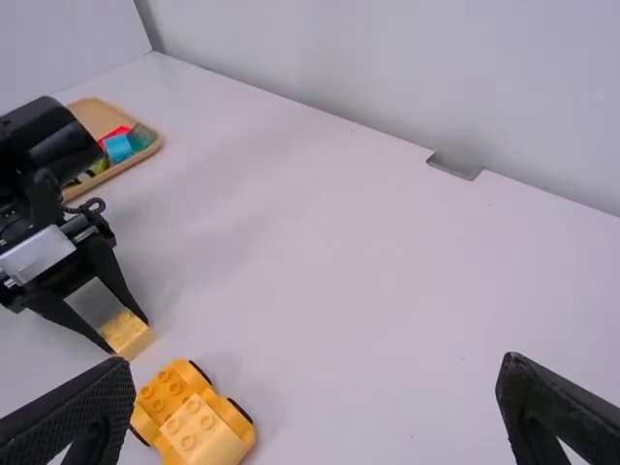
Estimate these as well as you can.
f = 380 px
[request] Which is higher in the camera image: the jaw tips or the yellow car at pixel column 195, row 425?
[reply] the jaw tips
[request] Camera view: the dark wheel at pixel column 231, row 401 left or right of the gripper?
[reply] left
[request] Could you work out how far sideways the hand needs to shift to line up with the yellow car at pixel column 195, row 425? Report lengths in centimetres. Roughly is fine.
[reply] 8 left
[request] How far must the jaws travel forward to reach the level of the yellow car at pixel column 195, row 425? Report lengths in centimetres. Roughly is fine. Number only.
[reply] 10
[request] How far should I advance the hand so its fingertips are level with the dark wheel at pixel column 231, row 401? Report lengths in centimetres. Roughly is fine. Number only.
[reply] 13
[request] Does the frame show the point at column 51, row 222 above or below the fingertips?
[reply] above
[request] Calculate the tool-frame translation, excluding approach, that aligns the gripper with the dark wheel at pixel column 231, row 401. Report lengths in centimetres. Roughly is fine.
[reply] 6 left / 16 down
